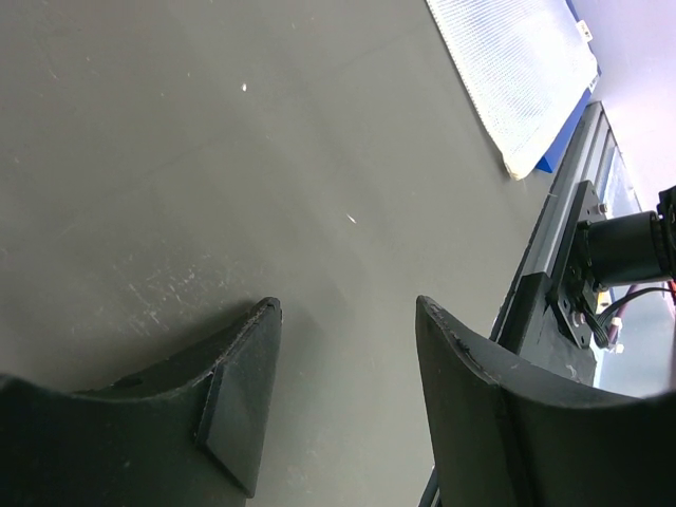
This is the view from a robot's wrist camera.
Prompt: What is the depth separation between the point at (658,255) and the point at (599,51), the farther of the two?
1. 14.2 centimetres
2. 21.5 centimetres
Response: 2. 21.5 centimetres

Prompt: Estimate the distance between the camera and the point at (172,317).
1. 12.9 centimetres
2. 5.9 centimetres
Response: 1. 12.9 centimetres

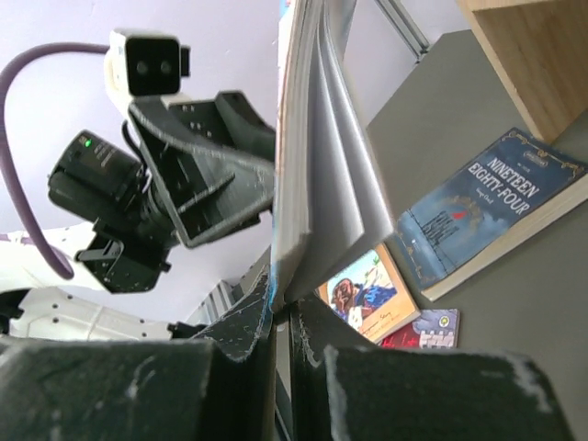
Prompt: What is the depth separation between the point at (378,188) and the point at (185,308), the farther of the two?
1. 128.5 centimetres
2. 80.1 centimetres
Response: 2. 80.1 centimetres

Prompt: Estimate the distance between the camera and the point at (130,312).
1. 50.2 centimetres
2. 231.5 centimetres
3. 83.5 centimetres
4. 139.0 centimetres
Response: 3. 83.5 centimetres

